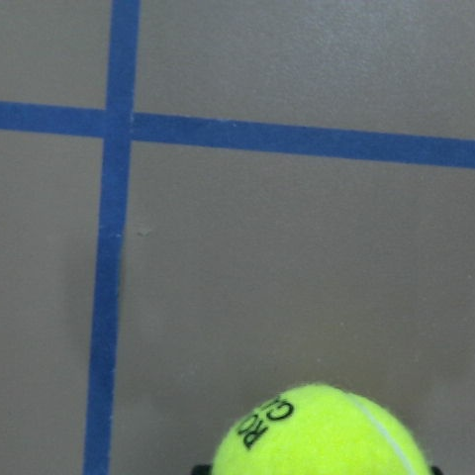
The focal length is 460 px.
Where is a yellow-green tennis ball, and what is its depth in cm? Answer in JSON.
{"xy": [317, 429], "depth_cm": 12.1}
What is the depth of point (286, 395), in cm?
13.7
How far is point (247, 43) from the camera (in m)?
0.164
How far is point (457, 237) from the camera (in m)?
0.168
